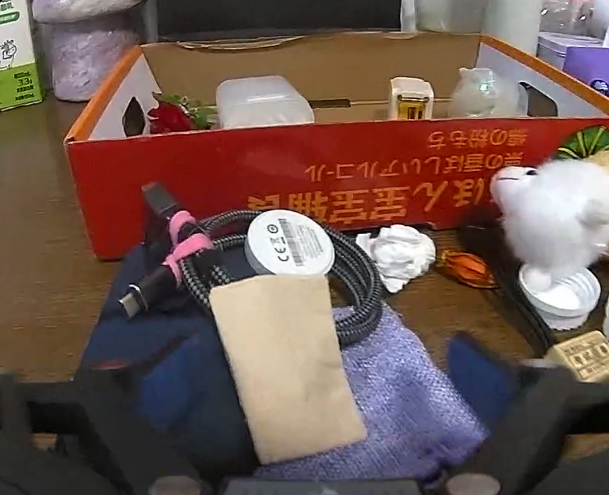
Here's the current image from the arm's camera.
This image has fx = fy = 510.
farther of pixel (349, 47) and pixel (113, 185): pixel (349, 47)
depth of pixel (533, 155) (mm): 261
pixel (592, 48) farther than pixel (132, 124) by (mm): 93
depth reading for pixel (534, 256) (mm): 216
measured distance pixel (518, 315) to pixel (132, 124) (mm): 267
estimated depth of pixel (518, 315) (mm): 224
